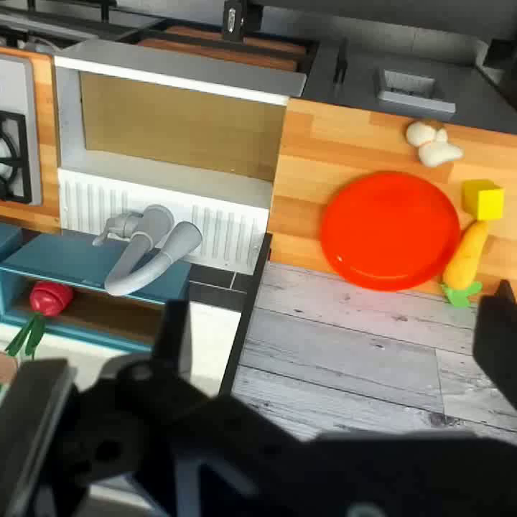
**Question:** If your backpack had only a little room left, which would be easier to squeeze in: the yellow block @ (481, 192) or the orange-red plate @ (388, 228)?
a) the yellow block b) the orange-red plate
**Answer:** a)

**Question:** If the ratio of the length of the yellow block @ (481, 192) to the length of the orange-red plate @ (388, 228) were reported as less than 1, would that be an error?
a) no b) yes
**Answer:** a)

